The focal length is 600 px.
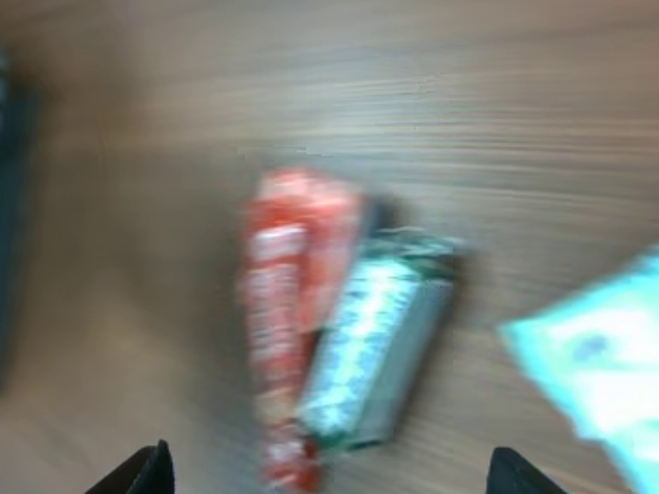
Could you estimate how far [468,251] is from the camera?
0.907 feet

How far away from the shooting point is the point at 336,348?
0.282 m

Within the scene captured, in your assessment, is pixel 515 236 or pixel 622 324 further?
pixel 515 236

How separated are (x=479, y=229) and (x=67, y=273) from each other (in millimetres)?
359

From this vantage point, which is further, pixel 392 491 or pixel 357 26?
pixel 357 26

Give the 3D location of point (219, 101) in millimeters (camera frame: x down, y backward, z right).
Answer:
(-97, -402, -73)

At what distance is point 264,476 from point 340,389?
0.095 meters

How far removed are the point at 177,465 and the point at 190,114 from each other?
23.5 centimetres

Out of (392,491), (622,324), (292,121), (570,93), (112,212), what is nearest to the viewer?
(622,324)

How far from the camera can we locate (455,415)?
10.62 inches

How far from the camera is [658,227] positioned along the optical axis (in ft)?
0.754

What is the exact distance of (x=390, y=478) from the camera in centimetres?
28.5

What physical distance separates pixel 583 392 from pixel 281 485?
0.183m

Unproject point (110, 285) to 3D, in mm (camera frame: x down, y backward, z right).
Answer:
(29, -452, -165)

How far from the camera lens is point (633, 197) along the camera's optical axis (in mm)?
236

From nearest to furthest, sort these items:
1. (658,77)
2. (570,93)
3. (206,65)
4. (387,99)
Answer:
(658,77), (570,93), (387,99), (206,65)

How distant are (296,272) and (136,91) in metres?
0.251

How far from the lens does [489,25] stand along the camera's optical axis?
0.939ft

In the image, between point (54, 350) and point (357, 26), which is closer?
point (357, 26)

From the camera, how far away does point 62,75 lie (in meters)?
0.544

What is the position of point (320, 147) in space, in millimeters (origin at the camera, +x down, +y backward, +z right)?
(-56, -341, -5)

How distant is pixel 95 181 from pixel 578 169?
374 mm

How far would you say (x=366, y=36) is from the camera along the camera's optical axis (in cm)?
33.1
